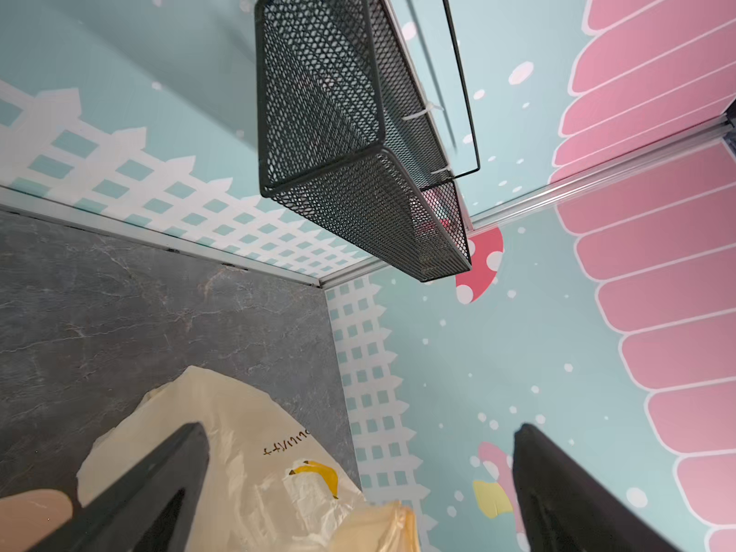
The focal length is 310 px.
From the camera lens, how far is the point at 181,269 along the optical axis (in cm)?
48.3

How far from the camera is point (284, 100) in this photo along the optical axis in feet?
0.631

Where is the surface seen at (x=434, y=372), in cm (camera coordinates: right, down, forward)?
(16.5, 22.6, 79.2)

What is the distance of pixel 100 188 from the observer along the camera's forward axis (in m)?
0.373

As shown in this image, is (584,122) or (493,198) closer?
(584,122)

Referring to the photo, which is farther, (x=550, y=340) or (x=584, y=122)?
(x=550, y=340)

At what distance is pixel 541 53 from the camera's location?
1.258ft

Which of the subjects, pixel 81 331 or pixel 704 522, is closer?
pixel 81 331

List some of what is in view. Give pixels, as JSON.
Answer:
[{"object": "bag", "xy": [234, 444]}]

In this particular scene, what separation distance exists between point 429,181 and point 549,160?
305 mm

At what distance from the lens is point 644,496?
60.9 cm

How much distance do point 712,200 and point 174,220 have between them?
3.245 ft

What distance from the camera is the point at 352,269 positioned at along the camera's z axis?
35.35 inches

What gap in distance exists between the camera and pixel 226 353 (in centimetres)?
51.8

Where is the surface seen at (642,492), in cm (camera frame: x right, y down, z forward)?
(51.4, 38.0, 61.2)

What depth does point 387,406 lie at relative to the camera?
826 millimetres

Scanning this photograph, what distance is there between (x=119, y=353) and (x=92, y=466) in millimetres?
136

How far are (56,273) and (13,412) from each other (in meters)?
0.136
